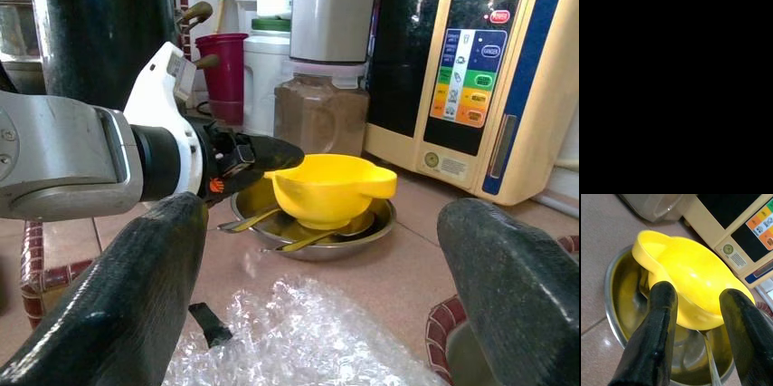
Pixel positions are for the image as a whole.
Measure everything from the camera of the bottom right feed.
Q1. In this picture, how far from the camera is point (769, 276)?
A1. 0.302 m

Q2. Say the depth of the yellow bowl at (692, 282).
A2. 0.224 m

Q3. Quick one: depth of point (582, 379)?
A3. 0.112 m

Q4. For my depth test, please say which of point (626, 200) and point (600, 326) is the farther object.
A4. Point (626, 200)

